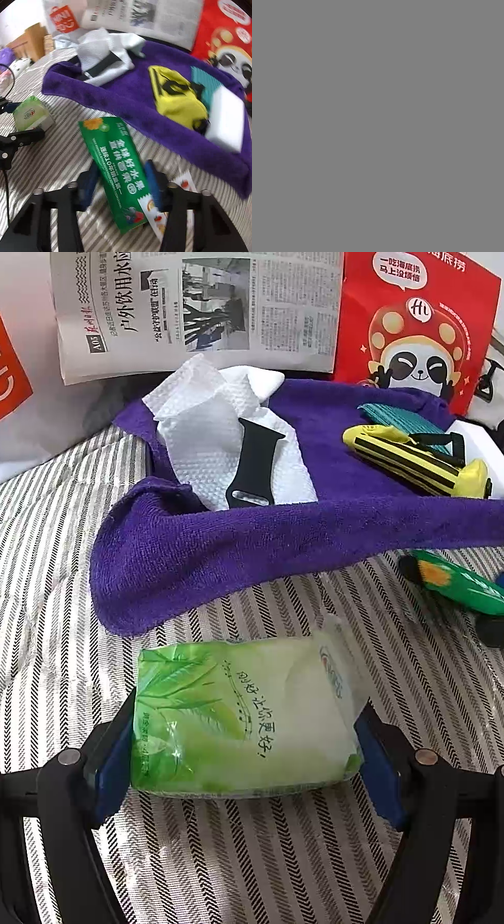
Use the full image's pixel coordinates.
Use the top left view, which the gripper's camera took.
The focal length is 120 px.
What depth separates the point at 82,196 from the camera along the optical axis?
0.066 m

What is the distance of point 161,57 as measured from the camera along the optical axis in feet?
0.756

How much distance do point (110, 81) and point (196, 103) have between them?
13.7 centimetres

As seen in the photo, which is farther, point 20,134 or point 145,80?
point 145,80

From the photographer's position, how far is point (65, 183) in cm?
10.9

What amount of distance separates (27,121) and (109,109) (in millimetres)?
118

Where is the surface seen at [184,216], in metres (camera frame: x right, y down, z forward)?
(0.033, 0.050, 0.046)

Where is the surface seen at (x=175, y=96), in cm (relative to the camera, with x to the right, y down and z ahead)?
(4.9, -2.9, 10.8)

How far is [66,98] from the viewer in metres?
0.174

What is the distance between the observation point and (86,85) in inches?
5.35

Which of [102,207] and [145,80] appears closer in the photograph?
[102,207]

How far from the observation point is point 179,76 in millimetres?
156

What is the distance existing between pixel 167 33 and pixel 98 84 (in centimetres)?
20.3

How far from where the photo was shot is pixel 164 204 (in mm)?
62

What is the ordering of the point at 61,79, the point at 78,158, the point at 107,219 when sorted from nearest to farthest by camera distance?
the point at 107,219 < the point at 78,158 < the point at 61,79

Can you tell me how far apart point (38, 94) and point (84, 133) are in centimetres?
16.5

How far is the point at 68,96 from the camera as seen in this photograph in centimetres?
16.9

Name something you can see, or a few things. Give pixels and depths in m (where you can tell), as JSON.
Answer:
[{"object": "green packet", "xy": [117, 170], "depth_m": 0.106}, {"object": "white fruit-print packet", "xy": [186, 182], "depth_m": 0.110}, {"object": "white sponge", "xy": [226, 124]}]
